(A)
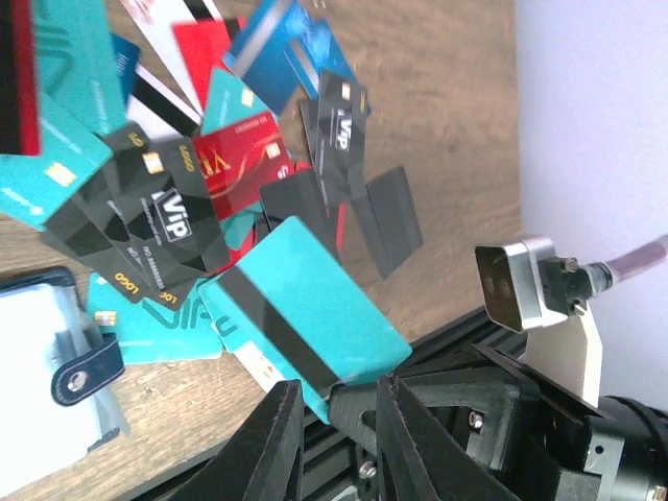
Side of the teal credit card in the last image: left.
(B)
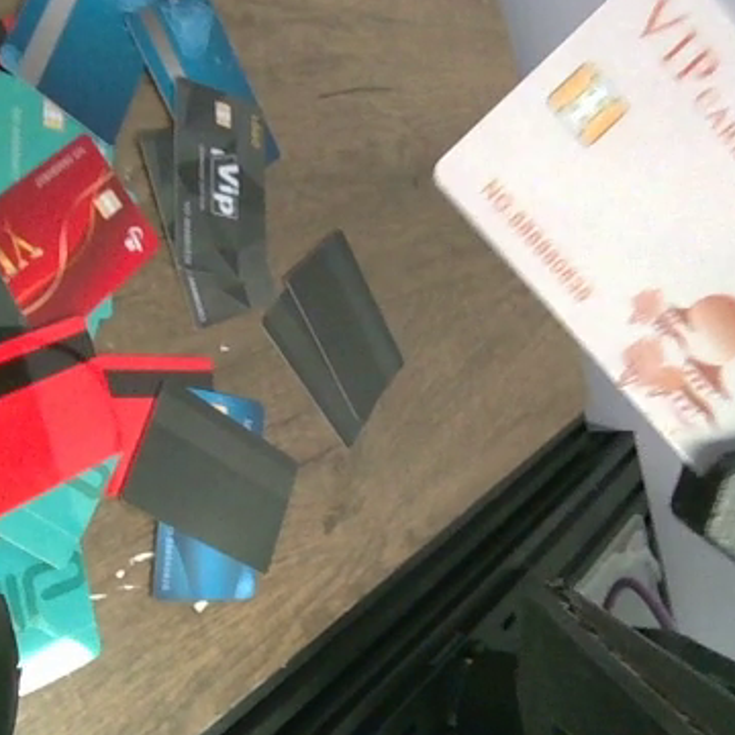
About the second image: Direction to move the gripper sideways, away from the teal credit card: right.
